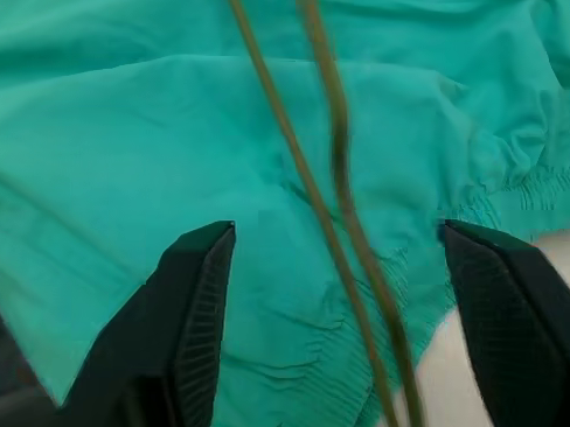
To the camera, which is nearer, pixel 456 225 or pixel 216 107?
pixel 456 225

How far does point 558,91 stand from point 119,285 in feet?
0.597

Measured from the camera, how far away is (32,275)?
164 millimetres

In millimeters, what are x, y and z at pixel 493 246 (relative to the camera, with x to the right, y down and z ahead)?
(36, 6, 80)

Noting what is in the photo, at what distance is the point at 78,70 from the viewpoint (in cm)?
19.0

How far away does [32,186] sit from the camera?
6.50 inches

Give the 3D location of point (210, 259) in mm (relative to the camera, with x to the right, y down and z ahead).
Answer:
(-13, 8, 82)

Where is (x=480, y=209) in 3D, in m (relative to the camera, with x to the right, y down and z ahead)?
(0.074, -0.002, 0.172)

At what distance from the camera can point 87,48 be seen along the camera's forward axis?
0.617ft

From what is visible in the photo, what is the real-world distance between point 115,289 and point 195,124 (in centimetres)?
6.8

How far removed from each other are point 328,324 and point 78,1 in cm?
17.2

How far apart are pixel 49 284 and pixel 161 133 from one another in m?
0.067

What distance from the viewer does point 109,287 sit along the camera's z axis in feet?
0.530

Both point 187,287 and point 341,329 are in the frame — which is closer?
point 187,287

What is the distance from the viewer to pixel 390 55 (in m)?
0.195

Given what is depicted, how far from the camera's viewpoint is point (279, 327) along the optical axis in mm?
159

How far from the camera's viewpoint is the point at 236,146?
0.177 m

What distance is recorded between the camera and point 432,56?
196 millimetres

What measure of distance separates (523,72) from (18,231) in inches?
8.05

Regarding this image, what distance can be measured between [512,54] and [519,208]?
65mm
